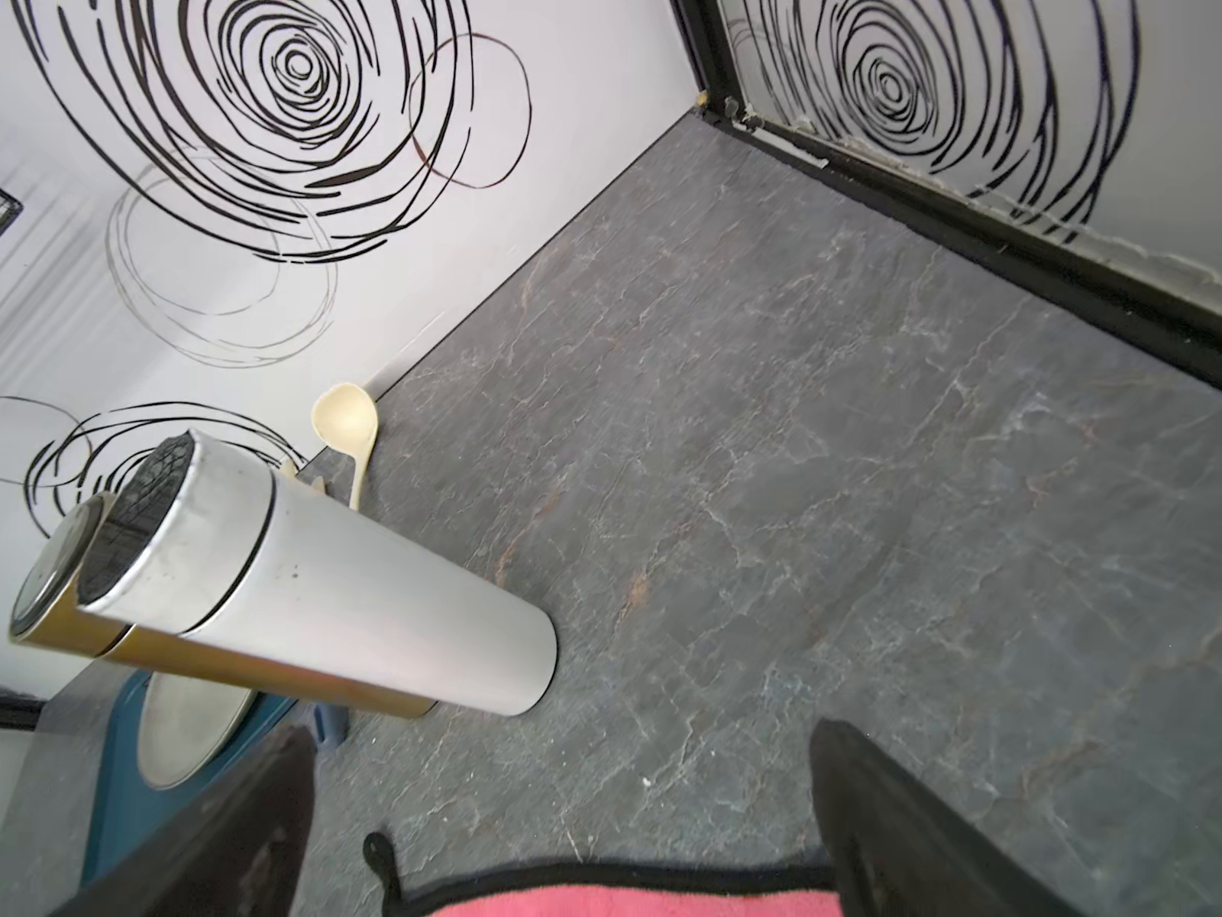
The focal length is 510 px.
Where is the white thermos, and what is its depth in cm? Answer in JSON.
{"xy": [361, 610], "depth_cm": 20.8}
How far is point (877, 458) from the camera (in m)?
0.267
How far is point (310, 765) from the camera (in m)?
0.091
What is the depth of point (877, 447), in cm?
26.9
